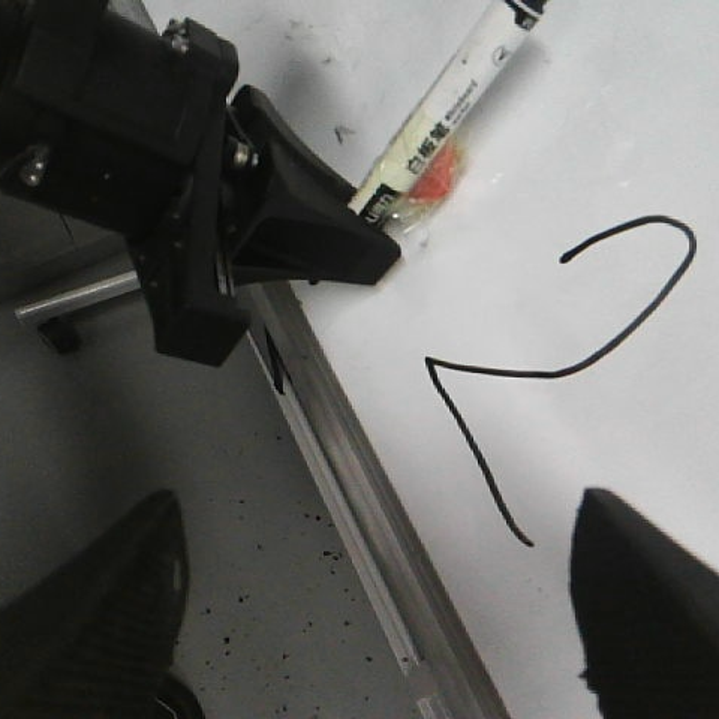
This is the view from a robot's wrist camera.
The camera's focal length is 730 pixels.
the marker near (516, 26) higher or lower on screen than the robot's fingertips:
higher
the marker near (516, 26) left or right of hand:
right
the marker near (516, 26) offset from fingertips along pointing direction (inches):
6.2
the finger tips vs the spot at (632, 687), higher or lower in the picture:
higher
